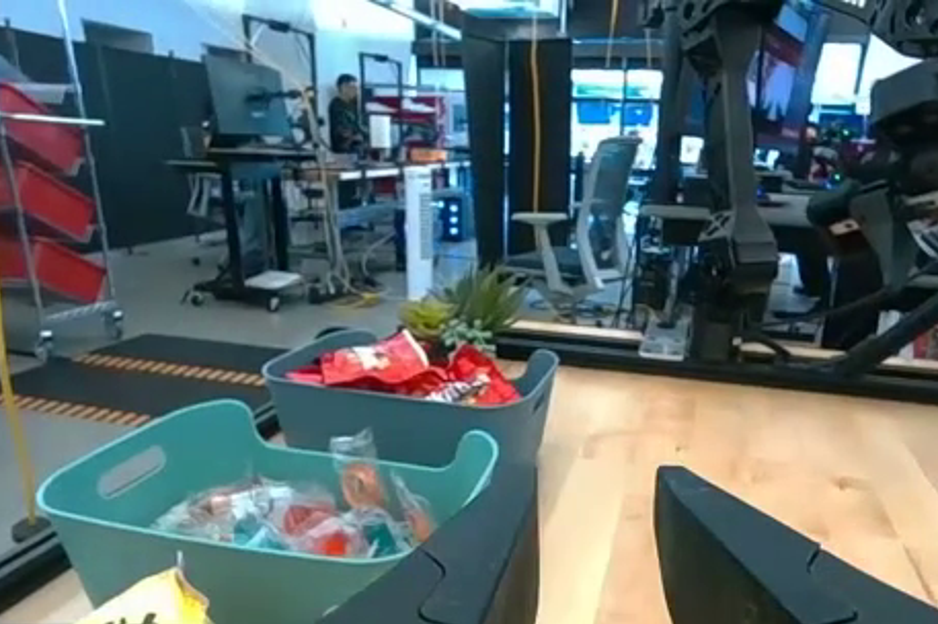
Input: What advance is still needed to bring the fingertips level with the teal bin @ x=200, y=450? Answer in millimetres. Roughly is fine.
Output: It's 268 millimeters.
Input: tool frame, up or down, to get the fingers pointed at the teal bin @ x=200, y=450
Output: Move down.
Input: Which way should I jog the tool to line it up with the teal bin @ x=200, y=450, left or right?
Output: That's left.
